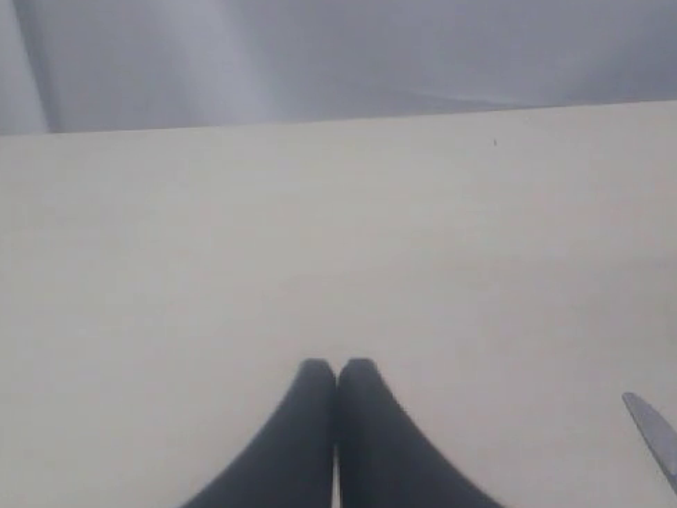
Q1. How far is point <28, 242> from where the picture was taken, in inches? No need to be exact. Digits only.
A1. 19

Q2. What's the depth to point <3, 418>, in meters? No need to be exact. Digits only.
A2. 0.35

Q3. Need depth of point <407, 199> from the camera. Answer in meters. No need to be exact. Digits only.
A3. 0.53

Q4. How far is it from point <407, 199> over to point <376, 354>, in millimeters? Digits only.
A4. 175

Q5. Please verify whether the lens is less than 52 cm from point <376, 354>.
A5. Yes

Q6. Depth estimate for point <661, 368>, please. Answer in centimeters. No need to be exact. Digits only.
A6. 39

